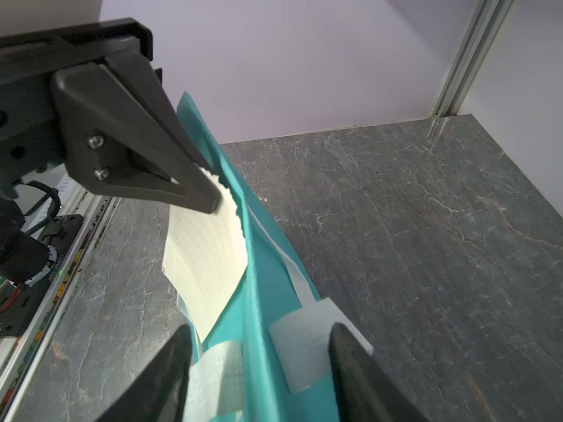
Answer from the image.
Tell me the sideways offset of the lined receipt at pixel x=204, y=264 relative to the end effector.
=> 3.4 cm to the left
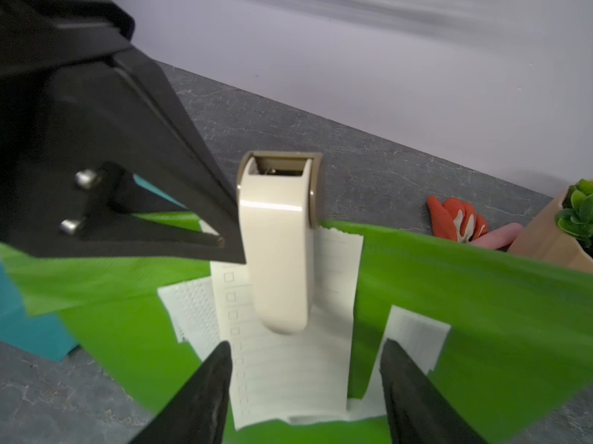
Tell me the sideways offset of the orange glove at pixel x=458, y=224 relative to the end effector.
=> 22.2 cm to the right
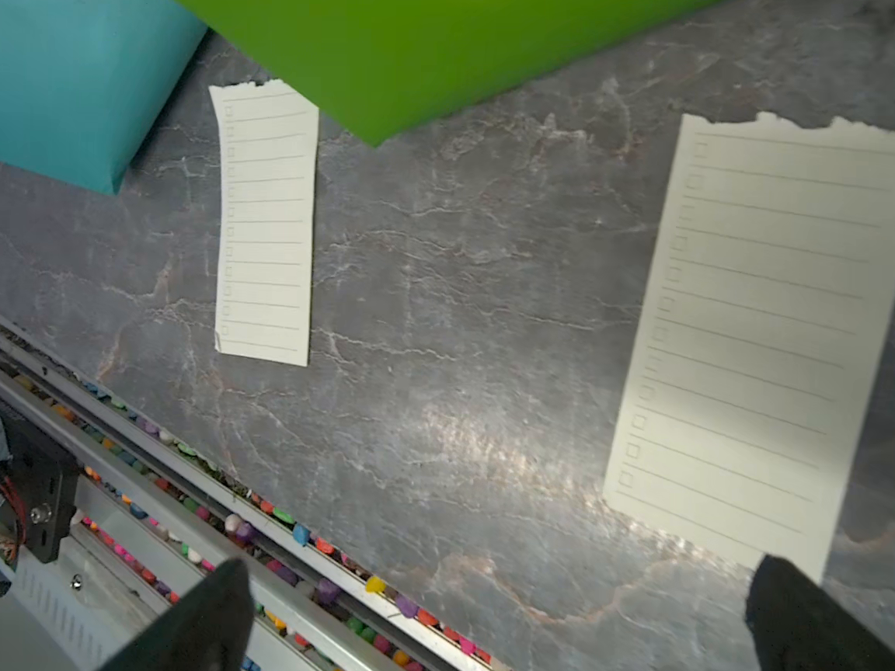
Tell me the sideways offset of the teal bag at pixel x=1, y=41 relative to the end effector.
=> 23.6 cm to the left
